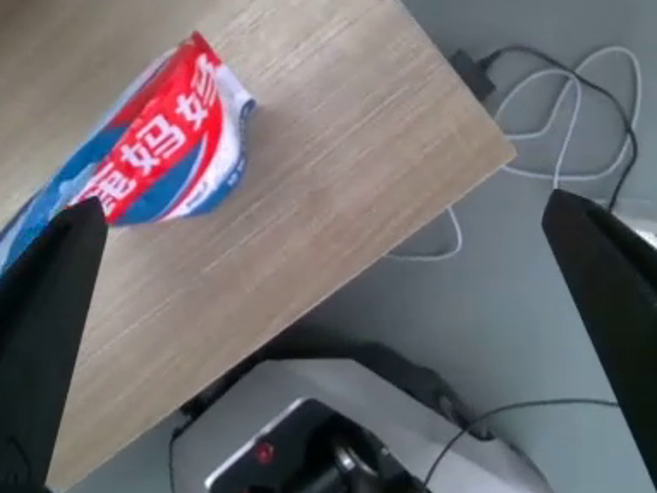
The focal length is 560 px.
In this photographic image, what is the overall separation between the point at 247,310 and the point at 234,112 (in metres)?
0.139

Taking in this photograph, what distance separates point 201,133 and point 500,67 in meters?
0.969

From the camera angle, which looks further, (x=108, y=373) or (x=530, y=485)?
(x=530, y=485)

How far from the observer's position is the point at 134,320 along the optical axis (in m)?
0.395

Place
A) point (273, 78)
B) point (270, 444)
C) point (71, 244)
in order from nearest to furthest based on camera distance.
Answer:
point (71, 244)
point (273, 78)
point (270, 444)

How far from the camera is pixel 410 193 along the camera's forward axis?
37.4cm

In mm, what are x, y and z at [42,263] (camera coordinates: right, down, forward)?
(-49, 3, 92)

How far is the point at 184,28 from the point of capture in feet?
1.209

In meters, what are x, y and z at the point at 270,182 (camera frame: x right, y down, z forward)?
(-0.040, -0.043, 0.379)

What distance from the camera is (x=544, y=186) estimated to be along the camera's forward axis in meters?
1.134

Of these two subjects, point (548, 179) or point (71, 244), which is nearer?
point (71, 244)

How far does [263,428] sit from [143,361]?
0.676 m

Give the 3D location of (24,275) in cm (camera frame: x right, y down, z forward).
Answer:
(-5.1, 0.5, 8.9)

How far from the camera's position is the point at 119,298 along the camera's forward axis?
0.393 metres

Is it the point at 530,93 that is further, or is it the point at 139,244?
the point at 530,93

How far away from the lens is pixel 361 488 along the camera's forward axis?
3.355 ft

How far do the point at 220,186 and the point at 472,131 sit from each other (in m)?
0.165

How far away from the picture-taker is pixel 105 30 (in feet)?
1.216

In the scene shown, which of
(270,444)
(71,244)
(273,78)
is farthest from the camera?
(270,444)

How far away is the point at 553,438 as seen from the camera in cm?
120.3

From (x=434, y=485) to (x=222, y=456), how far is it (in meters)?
0.385

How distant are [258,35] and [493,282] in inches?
35.88

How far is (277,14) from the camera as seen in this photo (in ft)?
1.198
